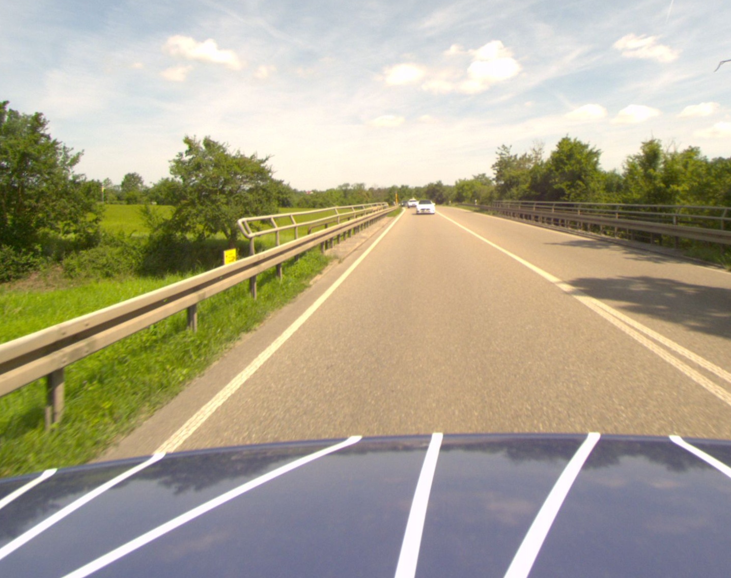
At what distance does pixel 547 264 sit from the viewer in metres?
10.8

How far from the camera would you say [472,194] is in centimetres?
7601

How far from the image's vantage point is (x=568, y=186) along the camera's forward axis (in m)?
32.9

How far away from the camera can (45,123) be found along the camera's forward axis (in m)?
35.2

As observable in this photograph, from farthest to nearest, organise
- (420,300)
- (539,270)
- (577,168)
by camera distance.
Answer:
(577,168) > (539,270) > (420,300)

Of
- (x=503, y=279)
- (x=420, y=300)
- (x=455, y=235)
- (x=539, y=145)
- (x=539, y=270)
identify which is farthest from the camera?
(x=539, y=145)

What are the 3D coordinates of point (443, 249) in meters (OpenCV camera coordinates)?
(2.63, -1.28, 14.75)

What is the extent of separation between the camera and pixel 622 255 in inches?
480

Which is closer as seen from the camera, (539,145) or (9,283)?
(9,283)

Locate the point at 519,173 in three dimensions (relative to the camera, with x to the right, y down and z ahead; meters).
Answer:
(15.82, -11.52, 43.94)

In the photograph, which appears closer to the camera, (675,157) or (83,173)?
(675,157)

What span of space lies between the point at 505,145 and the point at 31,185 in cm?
3827

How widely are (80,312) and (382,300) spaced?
18.1 ft

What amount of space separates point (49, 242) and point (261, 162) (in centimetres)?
1609

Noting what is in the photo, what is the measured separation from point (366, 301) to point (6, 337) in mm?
4618

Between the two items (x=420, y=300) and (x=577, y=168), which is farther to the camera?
(x=577, y=168)

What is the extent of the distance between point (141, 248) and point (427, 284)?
3214cm

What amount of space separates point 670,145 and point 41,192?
1694 inches

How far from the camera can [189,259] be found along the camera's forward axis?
3567 cm

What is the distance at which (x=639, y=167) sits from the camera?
34644 millimetres

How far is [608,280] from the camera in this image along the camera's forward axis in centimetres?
853

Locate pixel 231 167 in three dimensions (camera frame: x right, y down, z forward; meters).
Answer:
(-8.35, -7.95, 30.80)

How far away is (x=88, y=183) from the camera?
36.3 metres
